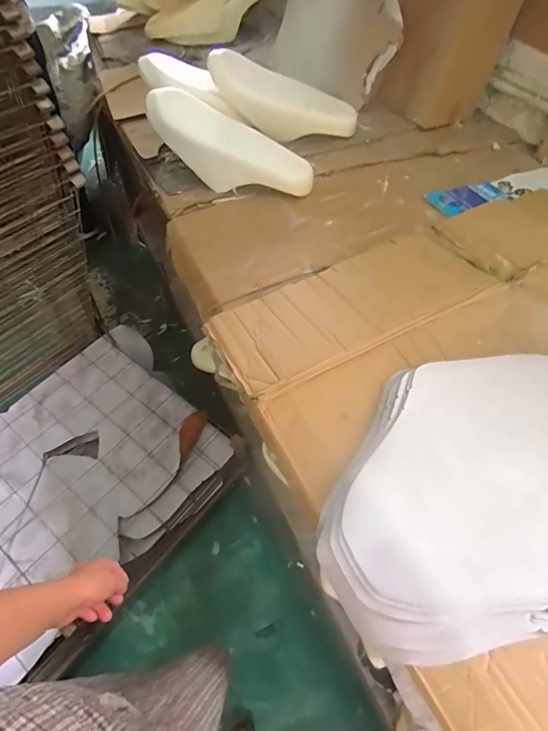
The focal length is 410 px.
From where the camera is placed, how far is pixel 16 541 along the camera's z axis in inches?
40.05

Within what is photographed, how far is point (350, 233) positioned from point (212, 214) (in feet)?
1.189

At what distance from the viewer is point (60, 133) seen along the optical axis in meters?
0.763

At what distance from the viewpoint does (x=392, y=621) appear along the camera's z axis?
50.5cm

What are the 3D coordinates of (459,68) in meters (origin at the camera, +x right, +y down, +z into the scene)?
(0.567, -0.907, 1.245)

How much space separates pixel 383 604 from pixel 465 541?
13.3cm

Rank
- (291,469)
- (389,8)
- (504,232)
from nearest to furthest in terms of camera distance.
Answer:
(291,469), (504,232), (389,8)

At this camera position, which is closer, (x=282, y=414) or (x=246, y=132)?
(x=282, y=414)

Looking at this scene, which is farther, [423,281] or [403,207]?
[403,207]

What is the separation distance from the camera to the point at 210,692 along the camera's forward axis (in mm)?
533

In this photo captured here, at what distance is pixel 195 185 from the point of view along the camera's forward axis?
1138 mm

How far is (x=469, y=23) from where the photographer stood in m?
1.159

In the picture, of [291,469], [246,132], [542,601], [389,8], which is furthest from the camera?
[389,8]

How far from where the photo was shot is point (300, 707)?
1018mm

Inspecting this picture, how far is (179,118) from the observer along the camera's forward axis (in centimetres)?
104.7

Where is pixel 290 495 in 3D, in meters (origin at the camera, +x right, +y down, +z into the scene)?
(0.049, 0.382, 1.200)

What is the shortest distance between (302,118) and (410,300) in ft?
2.691

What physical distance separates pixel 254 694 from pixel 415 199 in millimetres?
1370

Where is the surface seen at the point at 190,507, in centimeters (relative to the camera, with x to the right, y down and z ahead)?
(-23.4, 39.8, 114.3)

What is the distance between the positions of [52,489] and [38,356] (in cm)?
42.1

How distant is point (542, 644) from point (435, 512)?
184 millimetres

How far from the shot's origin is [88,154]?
218.6cm

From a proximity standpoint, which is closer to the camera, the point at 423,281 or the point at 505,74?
the point at 423,281
